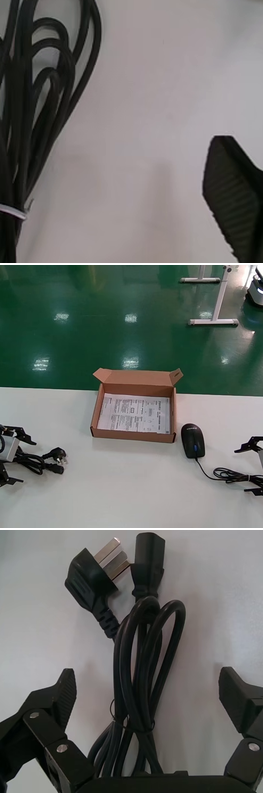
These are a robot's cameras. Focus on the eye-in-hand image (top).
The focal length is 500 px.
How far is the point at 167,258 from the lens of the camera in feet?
0.62

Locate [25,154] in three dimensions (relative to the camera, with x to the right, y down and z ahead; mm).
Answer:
(-35, 7, 160)

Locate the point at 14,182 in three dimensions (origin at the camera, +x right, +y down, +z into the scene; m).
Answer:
(-0.039, 0.017, 0.160)

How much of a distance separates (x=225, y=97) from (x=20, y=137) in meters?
0.08

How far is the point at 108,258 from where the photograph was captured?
7.12 inches

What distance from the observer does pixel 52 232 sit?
173 millimetres

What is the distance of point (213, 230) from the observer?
19.7cm

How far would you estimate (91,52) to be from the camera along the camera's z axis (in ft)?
0.58

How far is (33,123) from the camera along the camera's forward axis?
16.9cm

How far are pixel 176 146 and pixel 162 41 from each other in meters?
0.04

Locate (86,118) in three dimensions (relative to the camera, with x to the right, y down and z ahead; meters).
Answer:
(-0.016, -0.005, 0.179)

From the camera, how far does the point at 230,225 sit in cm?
14.5

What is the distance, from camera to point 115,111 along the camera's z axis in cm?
18.3

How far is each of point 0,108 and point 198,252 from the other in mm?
92

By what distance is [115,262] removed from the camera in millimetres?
182
